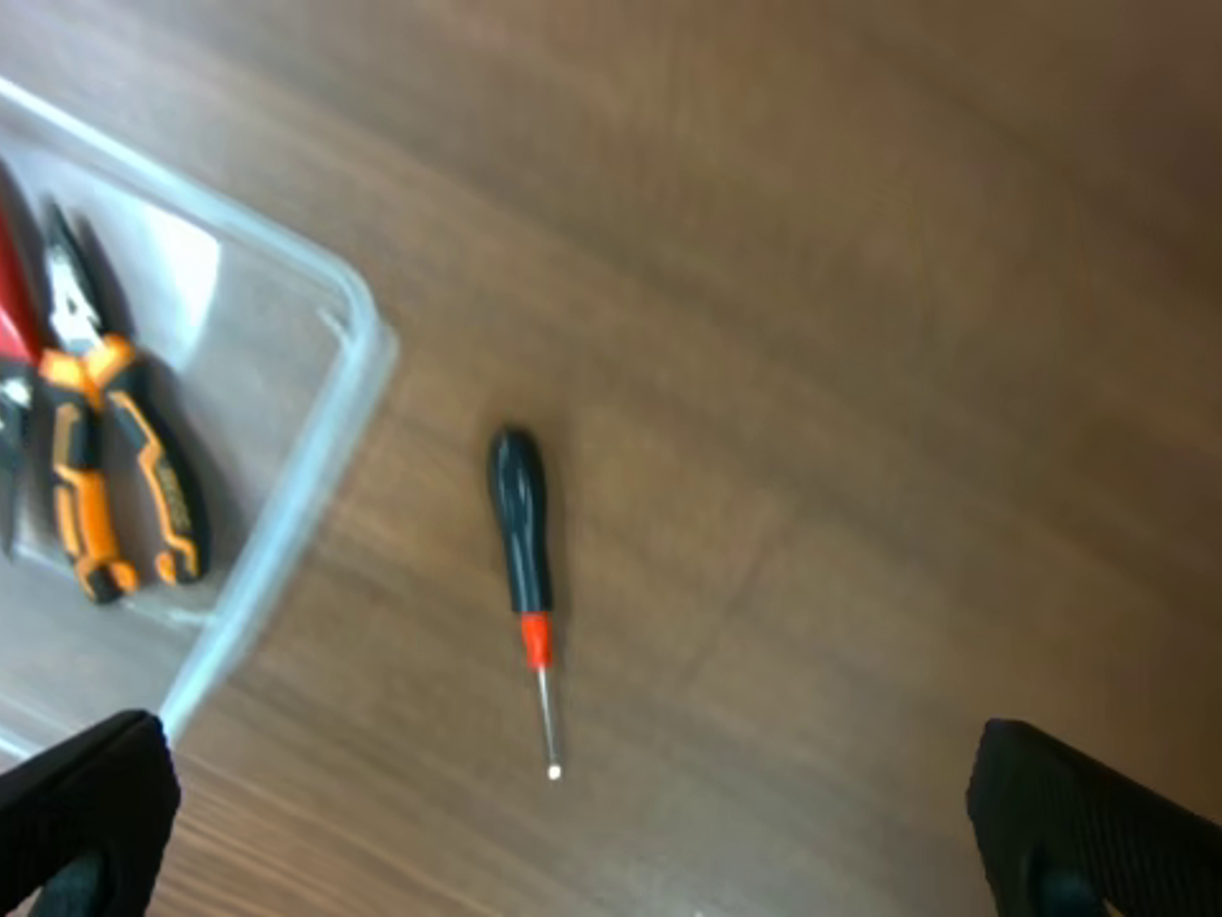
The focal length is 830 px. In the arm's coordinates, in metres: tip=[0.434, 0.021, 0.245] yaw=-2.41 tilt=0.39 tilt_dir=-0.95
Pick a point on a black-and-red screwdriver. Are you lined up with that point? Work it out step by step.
Black-and-red screwdriver: at (518, 467)
Where the gripper would land: (549, 512)
Offset right in the image ≈ -0.013 m
Offset up in the image ≈ 0.020 m
Image right, in the arm's axes = (cos(yaw), sin(yaw)) = (cos(-2.41), sin(-2.41)) = (-0.744, -0.668)
Image up, in the arm's axes = (-sin(yaw), cos(yaw)) = (0.668, -0.744)
Move = offset right × image right + offset up × image up = -0.013 × (-0.744, -0.668) + 0.020 × (0.668, -0.744) = (0.023, -0.006) m
New position = tip + move = (0.434, 0.021) + (0.023, -0.006) = (0.457, 0.015) m
Distance to move = √(0.023² + (-0.006)²) = 0.024 m
Lined up (within 0.02 m)? 0.024 ≥ 0.02, so no
